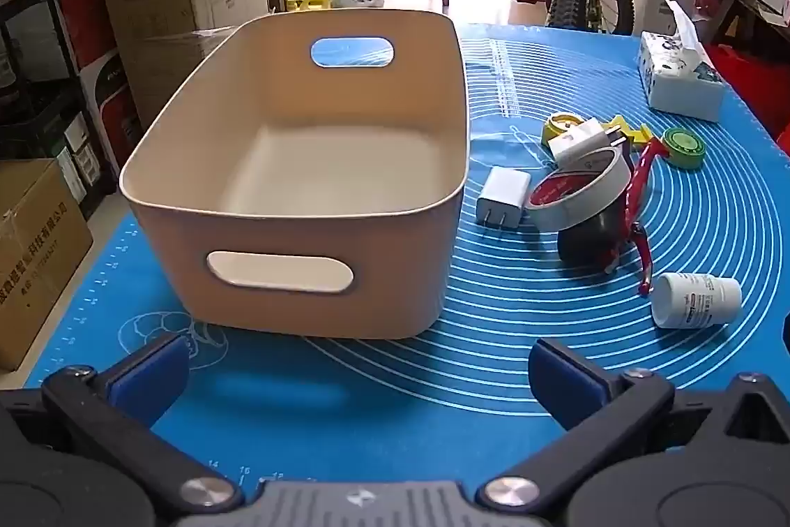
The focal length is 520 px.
Question: Would tapping the green round tin at (684, 146) from the left move it closer to the middle of the image?
1. yes
2. no
Answer: 2. no

Question: If this photo were rotated 180 degrees, which side of the white charger plug would the white pill bottle at (698, 299) be on: right or left?
1. left
2. right
Answer: 1. left

